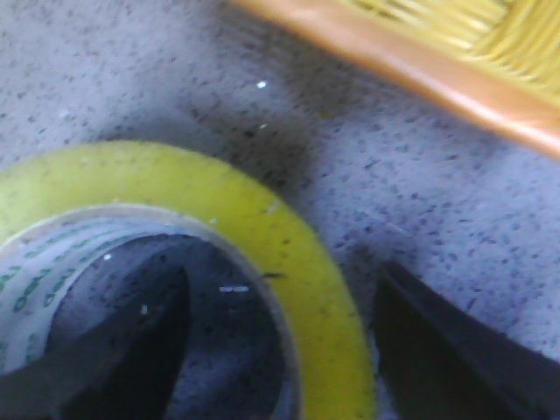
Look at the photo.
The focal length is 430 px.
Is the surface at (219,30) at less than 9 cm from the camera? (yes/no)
no
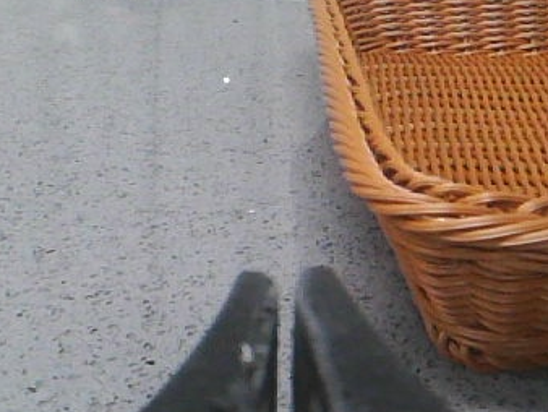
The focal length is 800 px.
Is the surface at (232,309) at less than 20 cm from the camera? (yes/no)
yes
